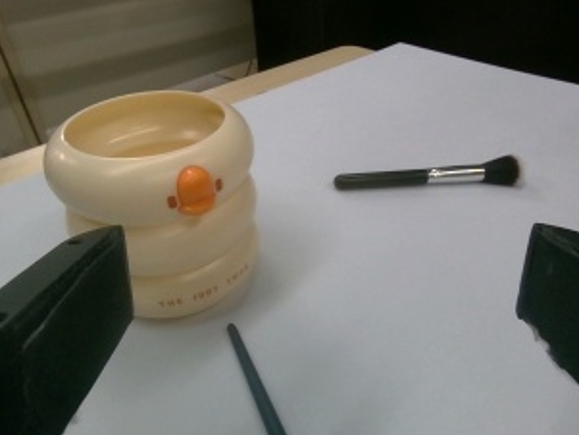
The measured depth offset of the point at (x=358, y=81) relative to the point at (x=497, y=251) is nine inches.
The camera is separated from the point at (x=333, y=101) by eighteen inches.
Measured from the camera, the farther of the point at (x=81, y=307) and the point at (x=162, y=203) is the point at (x=162, y=203).
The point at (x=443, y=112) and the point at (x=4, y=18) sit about fifty inches from each other.
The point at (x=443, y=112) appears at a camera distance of seventeen inches.
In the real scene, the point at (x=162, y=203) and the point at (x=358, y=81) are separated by sixteen inches, point to point.
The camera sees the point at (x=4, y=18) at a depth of forty-five inches.
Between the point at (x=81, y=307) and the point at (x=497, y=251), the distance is eleven inches.
